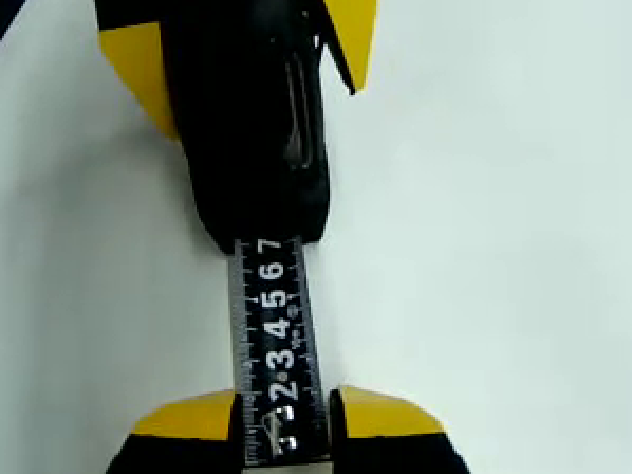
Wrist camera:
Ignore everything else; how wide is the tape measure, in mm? 24 mm.
